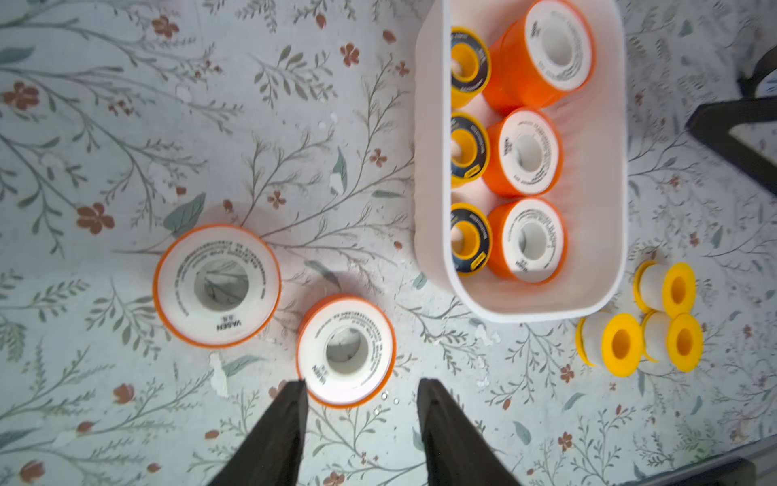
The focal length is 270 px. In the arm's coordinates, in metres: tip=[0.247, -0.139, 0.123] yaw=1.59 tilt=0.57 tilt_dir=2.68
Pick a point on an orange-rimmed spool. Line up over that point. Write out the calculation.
Orange-rimmed spool: pixel (346, 345)
Spot straight below the gripper: (331, 325)
Offset right in the image ≈ 0.015 m
Offset up in the image ≈ -0.021 m
Image right, in the arm's axes = (cos(yaw), sin(yaw)) = (cos(1.59), sin(1.59)) = (-0.019, 1.000)
Image up, in the arm's axes = (-sin(yaw), cos(yaw)) = (-1.000, -0.019)
Move = offset right × image right + offset up × image up = 0.015 × (-0.019, 1.000) + (-0.021) × (-1.000, -0.019) = (0.021, 0.015) m
New position = tip + move = (0.247, -0.139) + (0.021, 0.015) = (0.268, -0.124) m
Length of the move = √(0.021² + 0.015²) = 0.026 m
Lined up before moving (within 0.02 m)? 0.026 ≥ 0.02, so no
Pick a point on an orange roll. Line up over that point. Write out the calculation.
Orange roll: pixel (522, 171)
Spot straight below the gripper: (331, 325)
Offset right in the image ≈ 0.162 m
Offset up in the image ≈ 0.109 m
Image right, in the arm's axes = (cos(yaw), sin(yaw)) = (cos(1.59), sin(1.59)) = (-0.019, 1.000)
Image up, in the arm's axes = (-sin(yaw), cos(yaw)) = (-1.000, -0.019)
Move = offset right × image right + offset up × image up = 0.162 × (-0.019, 1.000) + 0.109 × (-1.000, -0.019) = (-0.112, 0.160) m
New position = tip + move = (0.247, -0.139) + (-0.112, 0.160) = (0.135, 0.021) m
Length of the move = √((-0.112)² + 0.160²) = 0.195 m
Lined up before moving (within 0.02 m)? 0.195 ≥ 0.02, so no
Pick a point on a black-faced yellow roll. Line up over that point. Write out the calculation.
Black-faced yellow roll: pixel (470, 228)
Spot straight below the gripper: (331, 325)
Offset right in the image ≈ 0.116 m
Offset up in the image ≈ 0.063 m
Image right, in the arm's axes = (cos(yaw), sin(yaw)) = (cos(1.59), sin(1.59)) = (-0.019, 1.000)
Image up, in the arm's axes = (-sin(yaw), cos(yaw)) = (-1.000, -0.019)
Move = offset right × image right + offset up × image up = 0.116 × (-0.019, 1.000) + 0.063 × (-1.000, -0.019) = (-0.065, 0.115) m
New position = tip + move = (0.247, -0.139) + (-0.065, 0.115) = (0.182, -0.024) m
Length of the move = √((-0.065)² + 0.115²) = 0.132 m
Lined up before moving (within 0.02 m)? 0.132 ≥ 0.02, so no
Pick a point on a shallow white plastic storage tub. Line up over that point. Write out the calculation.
Shallow white plastic storage tub: pixel (586, 195)
Spot straight below the gripper: (331, 325)
Offset right in the image ≈ 0.215 m
Offset up in the image ≈ 0.090 m
Image right, in the arm's axes = (cos(yaw), sin(yaw)) = (cos(1.59), sin(1.59)) = (-0.019, 1.000)
Image up, in the arm's axes = (-sin(yaw), cos(yaw)) = (-1.000, -0.019)
Move = offset right × image right + offset up × image up = 0.215 × (-0.019, 1.000) + 0.090 × (-1.000, -0.019) = (-0.094, 0.213) m
New position = tip + move = (0.247, -0.139) + (-0.094, 0.213) = (0.153, 0.074) m
Length of the move = √((-0.094)² + 0.213²) = 0.233 m
Lined up before moving (within 0.02 m)? 0.233 ≥ 0.02, so no
